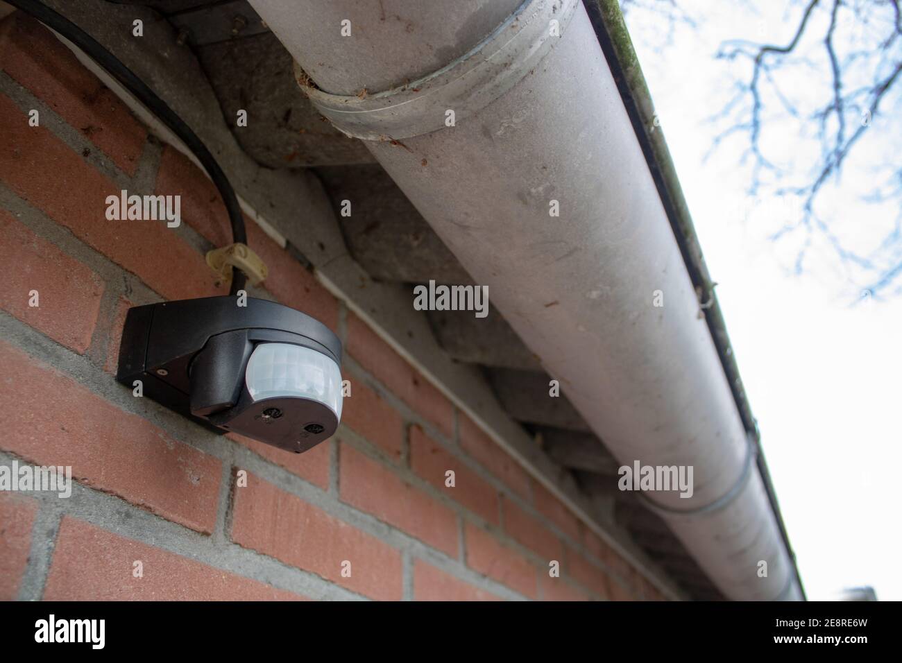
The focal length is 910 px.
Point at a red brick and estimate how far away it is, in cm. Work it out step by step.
Pixel: (159, 579)
Edge pixels: (53, 557), (302, 597)
Apparent size = sqrt((302 - 53)^2 + (597 - 557)^2) = 252 px
Real size: about 14.6 cm
Distance from the camera = focal length * real size / apparent size = 910 * 14.6 / 252 = 52.7 cm
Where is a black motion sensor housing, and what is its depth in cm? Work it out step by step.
Pixel: (237, 367)
Edge pixels: (122, 336), (340, 396)
Apparent size = sqrt((340 - 122)^2 + (396 - 336)^2) = 226 px
Real size: about 13.5 cm
Distance from the camera = focal length * real size / apparent size = 910 * 13.5 / 226 = 54.4 cm
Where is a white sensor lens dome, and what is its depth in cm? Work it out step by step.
Pixel: (293, 374)
Edge pixels: (247, 363), (340, 386)
Apparent size = sqrt((340 - 247)^2 + (386 - 363)^2) = 96 px
Real size: about 5.6 cm
Distance from the camera = focal length * real size / apparent size = 910 * 5.6 / 96 = 53.1 cm
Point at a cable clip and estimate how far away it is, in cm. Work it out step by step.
Pixel: (238, 261)
Edge pixels: (207, 254), (268, 270)
Apparent size = sqrt((268 - 207)^2 + (270 - 254)^2) = 63 px
Real size: about 4.6 cm
Distance from the camera = focal length * real size / apparent size = 910 * 4.6 / 63 = 66.4 cm
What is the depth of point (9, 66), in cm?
53.4
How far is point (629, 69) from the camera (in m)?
0.615
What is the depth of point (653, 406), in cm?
79.2
